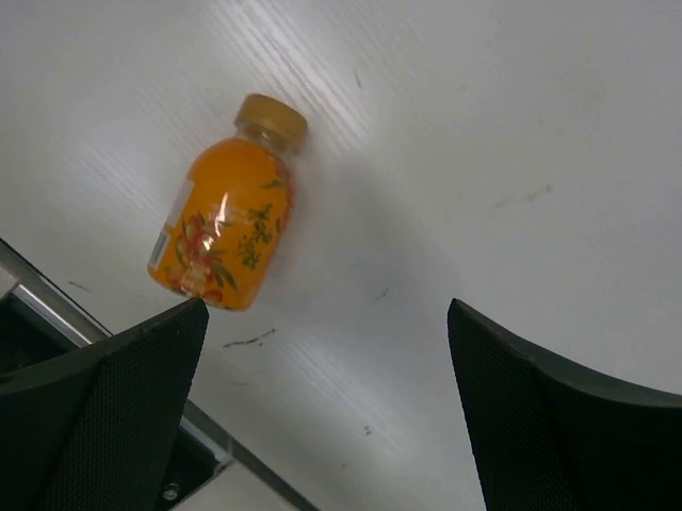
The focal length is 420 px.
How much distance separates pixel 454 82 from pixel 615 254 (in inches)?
6.97

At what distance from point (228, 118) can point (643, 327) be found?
34.8cm

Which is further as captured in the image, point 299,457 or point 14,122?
point 299,457

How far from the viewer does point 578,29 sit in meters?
0.26

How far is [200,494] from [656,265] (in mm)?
397

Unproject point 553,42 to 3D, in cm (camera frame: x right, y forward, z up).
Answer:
(13.5, 26.2, 13.8)

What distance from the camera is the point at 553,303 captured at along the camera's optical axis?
0.32 meters

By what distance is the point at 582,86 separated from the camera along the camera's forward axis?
10.69 inches

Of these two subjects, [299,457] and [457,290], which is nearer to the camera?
[457,290]

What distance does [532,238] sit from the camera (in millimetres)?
300

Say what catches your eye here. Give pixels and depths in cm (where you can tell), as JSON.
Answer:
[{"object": "metal strip", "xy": [97, 335]}, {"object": "orange bottle", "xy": [229, 224], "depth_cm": 21.1}]

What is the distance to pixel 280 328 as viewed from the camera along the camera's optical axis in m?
0.30

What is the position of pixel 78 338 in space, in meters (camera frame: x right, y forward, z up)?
(-0.184, 0.291, -0.055)

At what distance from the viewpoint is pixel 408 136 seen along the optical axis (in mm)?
273

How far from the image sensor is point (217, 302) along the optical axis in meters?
0.22

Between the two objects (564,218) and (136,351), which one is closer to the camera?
(136,351)

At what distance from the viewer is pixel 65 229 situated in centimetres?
27.2

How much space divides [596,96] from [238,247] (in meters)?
0.25
